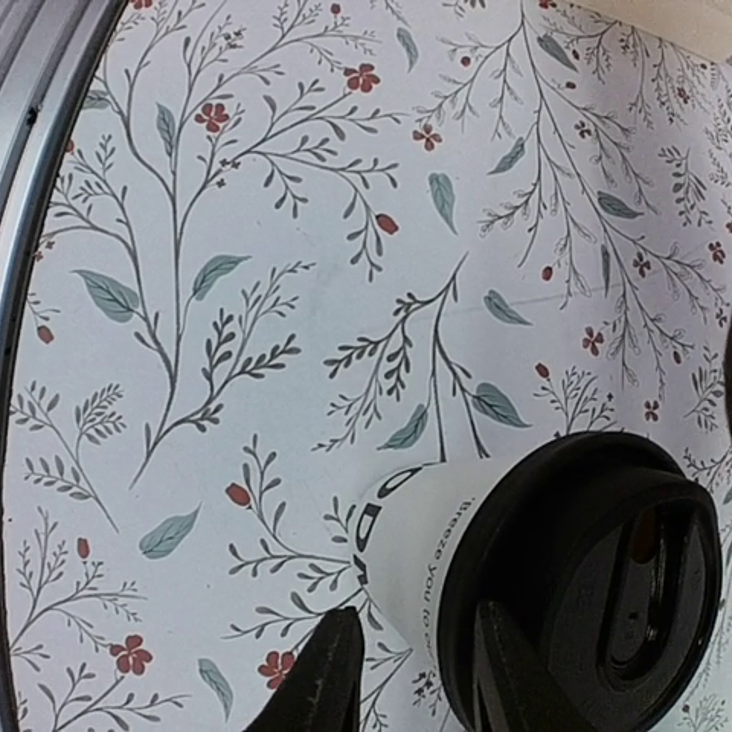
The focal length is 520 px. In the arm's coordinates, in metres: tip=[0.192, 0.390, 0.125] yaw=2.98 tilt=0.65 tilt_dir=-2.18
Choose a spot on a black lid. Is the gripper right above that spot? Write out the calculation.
Black lid: pixel (593, 540)
Spot straight below the gripper: (324, 531)
Offset right in the picture ≈ 0.034 m
Offset up in the picture ≈ 0.017 m
Picture right, in the arm's axes = (cos(yaw), sin(yaw)) = (cos(2.98), sin(2.98)) = (-0.987, 0.161)
Picture up, in the arm's axes = (-sin(yaw), cos(yaw)) = (-0.161, -0.987)
Move = offset right × picture right + offset up × picture up = 0.034 × (-0.987, 0.161) + 0.017 × (-0.161, -0.987) = (-0.036, -0.011) m
New position = tip + move = (0.192, 0.390) + (-0.036, -0.011) = (0.156, 0.379) m
Distance to move = √((-0.036)² + (-0.011)²) = 0.038 m
Lined up (within 0.02 m)? 0.038 ≥ 0.02, so no
